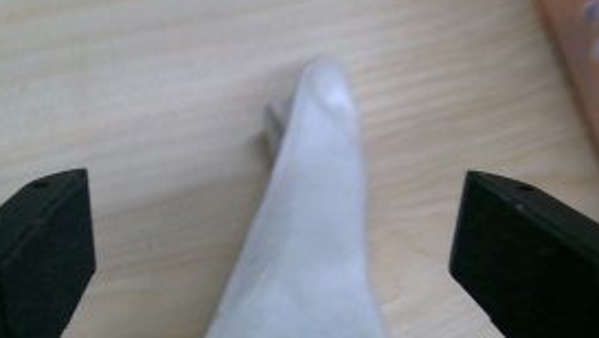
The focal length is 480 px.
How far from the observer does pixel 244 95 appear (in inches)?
7.23

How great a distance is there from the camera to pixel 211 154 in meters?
0.176

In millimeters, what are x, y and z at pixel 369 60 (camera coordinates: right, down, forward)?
(27, -43, 199)

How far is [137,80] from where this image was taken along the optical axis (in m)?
0.175

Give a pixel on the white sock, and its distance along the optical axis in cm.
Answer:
(303, 297), 17.1 cm

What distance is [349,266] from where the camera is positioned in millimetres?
175

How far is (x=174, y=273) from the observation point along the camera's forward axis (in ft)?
0.536

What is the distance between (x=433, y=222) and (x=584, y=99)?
82mm

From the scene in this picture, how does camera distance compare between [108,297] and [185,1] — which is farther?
[185,1]

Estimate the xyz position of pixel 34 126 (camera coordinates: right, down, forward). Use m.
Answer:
(-0.096, -0.016, 0.163)

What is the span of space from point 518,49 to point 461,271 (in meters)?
0.141

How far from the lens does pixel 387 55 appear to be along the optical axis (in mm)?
201

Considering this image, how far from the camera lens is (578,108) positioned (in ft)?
0.707

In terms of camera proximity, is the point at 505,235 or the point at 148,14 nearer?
the point at 505,235

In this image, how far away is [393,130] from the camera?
195 millimetres

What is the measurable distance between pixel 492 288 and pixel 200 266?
0.330ft

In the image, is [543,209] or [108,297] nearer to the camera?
[543,209]

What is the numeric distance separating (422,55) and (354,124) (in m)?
0.044
